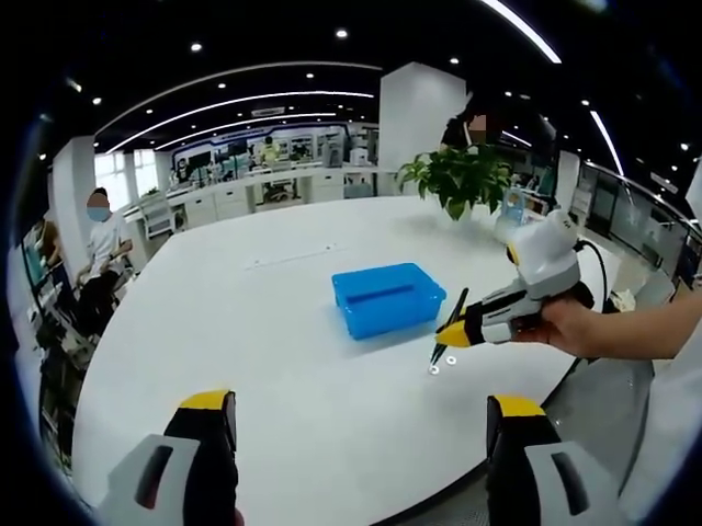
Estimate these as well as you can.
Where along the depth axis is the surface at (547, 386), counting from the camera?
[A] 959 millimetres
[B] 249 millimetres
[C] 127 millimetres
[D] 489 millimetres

B

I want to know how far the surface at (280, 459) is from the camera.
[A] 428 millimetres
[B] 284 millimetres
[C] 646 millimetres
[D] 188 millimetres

D

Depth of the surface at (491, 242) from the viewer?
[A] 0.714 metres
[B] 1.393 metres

A

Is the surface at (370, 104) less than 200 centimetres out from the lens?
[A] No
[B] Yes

A

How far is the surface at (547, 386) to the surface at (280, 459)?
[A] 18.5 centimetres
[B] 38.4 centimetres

B

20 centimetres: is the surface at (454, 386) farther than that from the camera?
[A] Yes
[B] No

A

